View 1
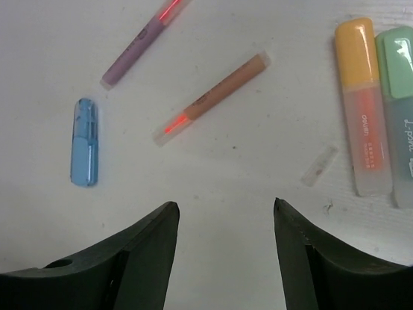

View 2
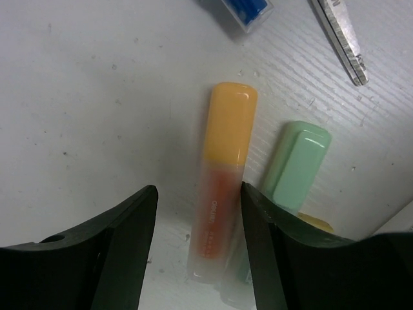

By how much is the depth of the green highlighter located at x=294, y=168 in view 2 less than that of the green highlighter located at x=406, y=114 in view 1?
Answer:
47 millimeters.
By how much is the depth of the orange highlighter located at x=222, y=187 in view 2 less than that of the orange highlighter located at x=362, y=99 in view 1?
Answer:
54 millimeters.
